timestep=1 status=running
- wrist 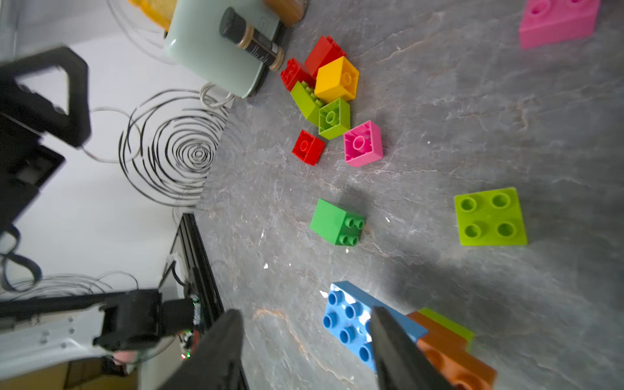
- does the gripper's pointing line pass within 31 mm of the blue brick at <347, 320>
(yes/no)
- No.
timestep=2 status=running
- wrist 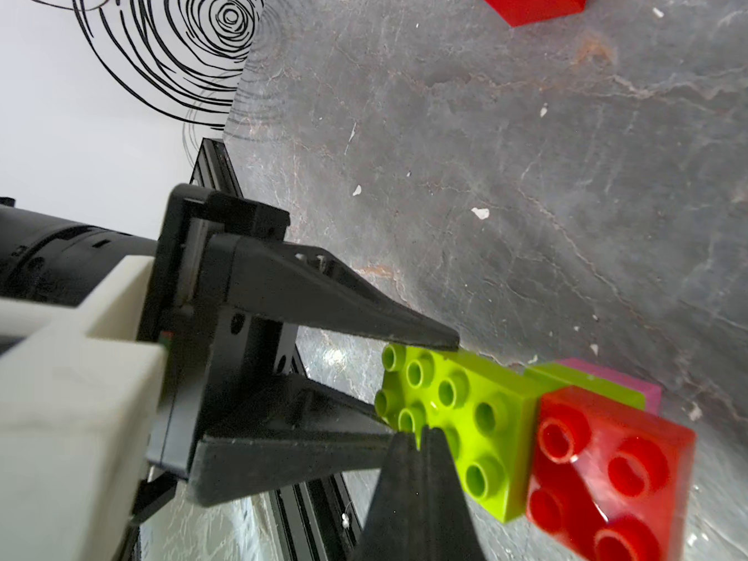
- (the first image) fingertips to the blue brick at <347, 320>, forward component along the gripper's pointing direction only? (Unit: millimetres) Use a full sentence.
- The remaining forward travel before the fingers are even with the blue brick at <347, 320> is 36 mm.
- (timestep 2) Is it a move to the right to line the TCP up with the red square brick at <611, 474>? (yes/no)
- Yes.
